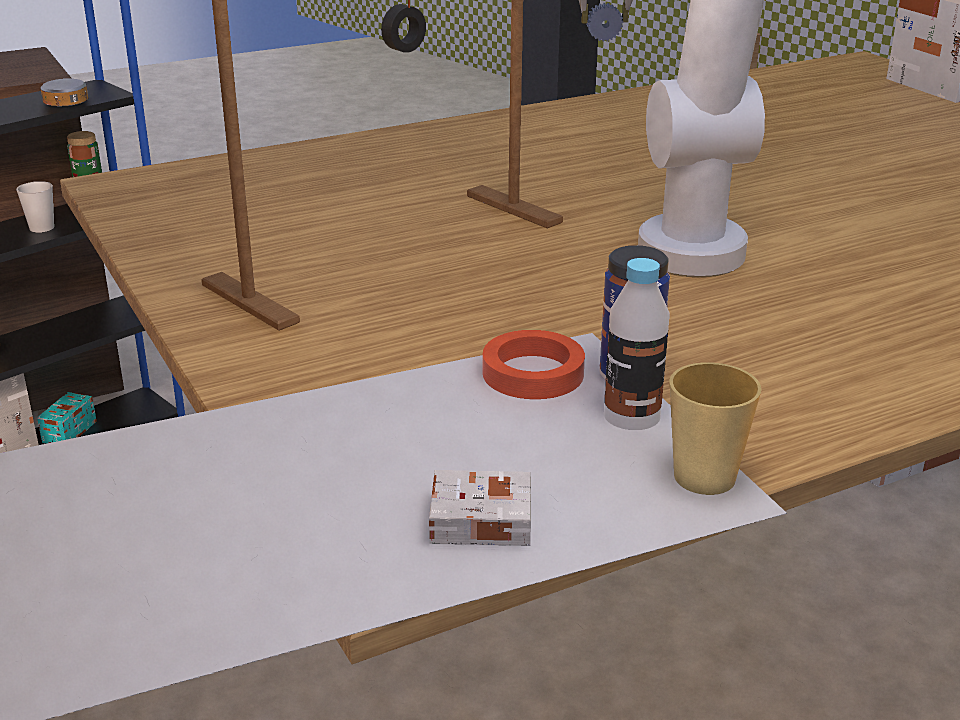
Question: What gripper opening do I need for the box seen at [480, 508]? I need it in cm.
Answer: 8cm

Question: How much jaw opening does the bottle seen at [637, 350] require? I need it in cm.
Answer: 5cm

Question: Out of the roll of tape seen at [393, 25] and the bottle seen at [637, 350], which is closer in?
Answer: the bottle

